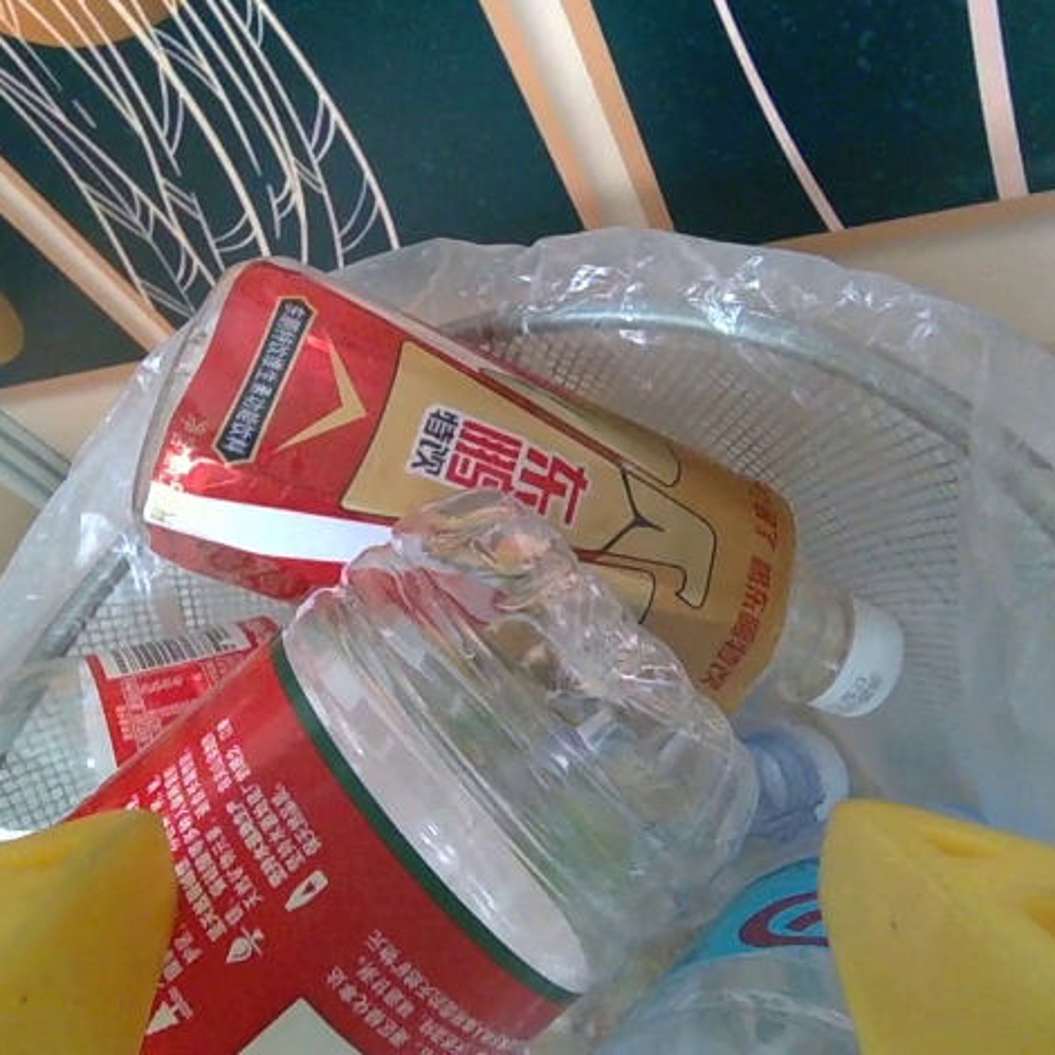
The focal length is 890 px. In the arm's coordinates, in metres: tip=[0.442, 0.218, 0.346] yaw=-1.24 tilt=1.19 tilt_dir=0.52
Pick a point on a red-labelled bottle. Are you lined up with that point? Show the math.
Red-labelled bottle: pixel (429, 809)
Spot straight below the gripper: (539, 884)
Gap right in the image ≈ -0.009 m
Gap up in the image ≈ 0.007 m
Image right, in the arm's axes = (cos(yaw), sin(yaw)) = (cos(-1.24), sin(-1.24)) = (0.325, -0.946)
Image up, in the arm's axes = (-sin(yaw), cos(yaw)) = (0.946, 0.325)
Move = gap right * image right + gap up * image up = -0.009 * (0.325, -0.946) + 0.007 * (0.946, 0.325) = (0.004, 0.011) m
Target = tip + move = (0.442, 0.218) + (0.004, 0.011) = (0.446, 0.229) m
Distance to move = sqrt(0.004^2 + 0.011^2) = 0.012 m
Lined up (within 0.02 m)? 0.012 < 0.02, so yes
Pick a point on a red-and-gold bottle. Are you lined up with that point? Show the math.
Red-and-gold bottle: pixel (364, 427)
Spot straight below the gripper: (539, 884)
Gap right in the image ≈ -0.034 m
Gap up in the image ≈ 0.093 m
Image right, in the arm's axes = (cos(yaw), sin(yaw)) = (cos(-1.24), sin(-1.24)) = (0.325, -0.946)
Image up, in the arm's axes = (-sin(yaw), cos(yaw)) = (0.946, 0.325)
Move = gap right * image right + gap up * image up = -0.034 * (0.325, -0.946) + 0.093 * (0.946, 0.325) = (0.077, 0.062) m
Target = tip + move = (0.442, 0.218) + (0.077, 0.062) = (0.519, 0.280) m
Distance to move = sqrt(0.077^2 + 0.062^2) = 0.099 m
Lined up (within 0.02 m)? 0.099 >= 0.02, so no
